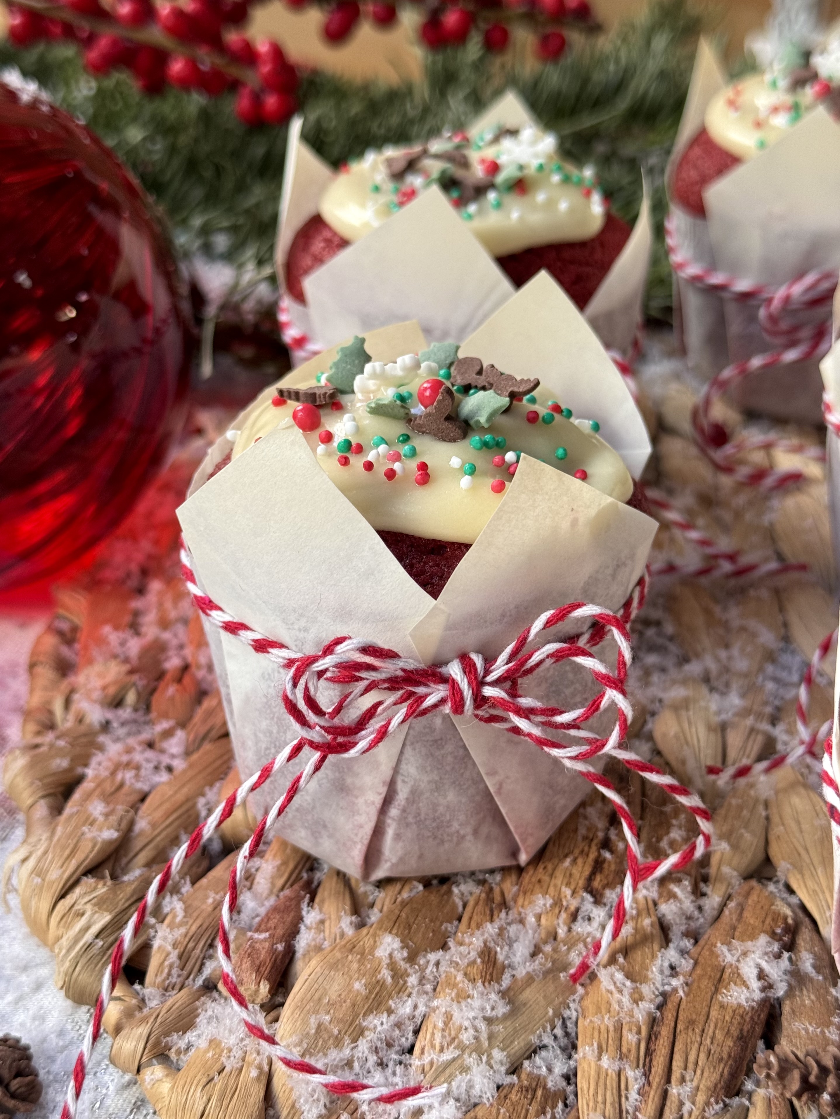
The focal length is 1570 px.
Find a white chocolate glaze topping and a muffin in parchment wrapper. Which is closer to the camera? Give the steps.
White chocolate glaze topping: pixel (477, 188), depth ≈ 31.1 cm
Muffin in parchment wrapper: pixel (372, 595), depth ≈ 22.4 cm
Depths: 22.4 < 31.1
Closer: muffin in parchment wrapper
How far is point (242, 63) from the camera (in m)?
0.40
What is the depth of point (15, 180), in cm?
27.7
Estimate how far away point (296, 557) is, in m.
0.23
